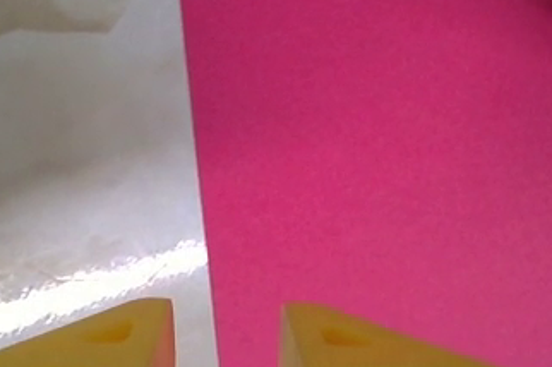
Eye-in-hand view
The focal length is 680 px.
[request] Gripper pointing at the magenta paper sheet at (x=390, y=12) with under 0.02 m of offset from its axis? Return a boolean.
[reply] False
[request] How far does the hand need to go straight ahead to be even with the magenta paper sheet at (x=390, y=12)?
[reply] 0.066 m
